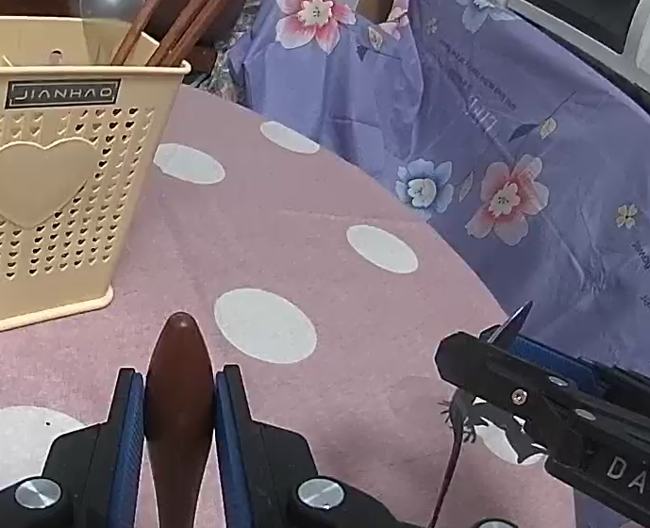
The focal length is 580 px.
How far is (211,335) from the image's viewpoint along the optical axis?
350mm

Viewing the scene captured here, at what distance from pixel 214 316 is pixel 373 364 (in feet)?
0.375

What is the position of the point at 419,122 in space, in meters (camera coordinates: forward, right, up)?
(1.138, 0.198, 0.279)

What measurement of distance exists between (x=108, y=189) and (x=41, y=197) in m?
0.038

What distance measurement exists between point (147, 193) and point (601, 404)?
37.4 cm

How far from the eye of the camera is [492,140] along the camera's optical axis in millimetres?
986

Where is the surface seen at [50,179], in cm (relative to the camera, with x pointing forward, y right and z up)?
(23.9, -12.3, 3.8)

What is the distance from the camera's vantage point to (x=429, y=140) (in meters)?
1.118

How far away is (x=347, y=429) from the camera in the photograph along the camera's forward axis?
0.337 m

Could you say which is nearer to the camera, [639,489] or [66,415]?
[639,489]

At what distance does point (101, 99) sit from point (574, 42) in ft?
3.250

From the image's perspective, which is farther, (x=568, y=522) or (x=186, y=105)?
(x=186, y=105)

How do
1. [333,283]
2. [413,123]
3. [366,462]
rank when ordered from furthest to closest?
[413,123], [333,283], [366,462]

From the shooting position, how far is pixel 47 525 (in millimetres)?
68

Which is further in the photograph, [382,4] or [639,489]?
[382,4]

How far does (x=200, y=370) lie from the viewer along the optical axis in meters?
0.120

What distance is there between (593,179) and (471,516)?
2.111 feet

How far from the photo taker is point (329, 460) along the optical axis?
312mm

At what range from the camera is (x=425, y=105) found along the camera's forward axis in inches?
45.14

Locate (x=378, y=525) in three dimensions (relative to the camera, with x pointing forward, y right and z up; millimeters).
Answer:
(77, 9, -37)

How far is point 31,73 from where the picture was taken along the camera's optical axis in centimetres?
19.6

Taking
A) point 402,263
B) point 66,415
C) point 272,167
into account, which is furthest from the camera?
point 272,167

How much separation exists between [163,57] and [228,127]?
353mm
